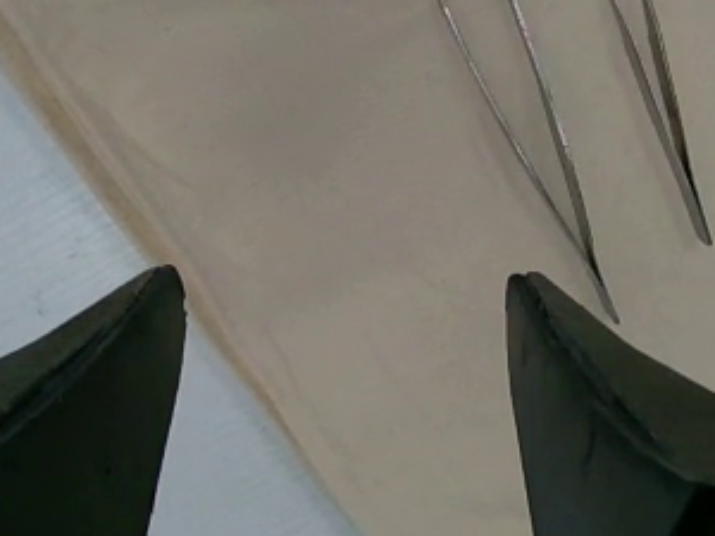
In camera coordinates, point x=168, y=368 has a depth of 141 mm.
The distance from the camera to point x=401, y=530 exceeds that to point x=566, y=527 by 268 mm.
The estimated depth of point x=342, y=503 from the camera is 365 mm.
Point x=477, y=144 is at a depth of 308 mm.
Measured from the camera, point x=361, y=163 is 304 mm away.
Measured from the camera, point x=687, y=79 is 311 mm away.
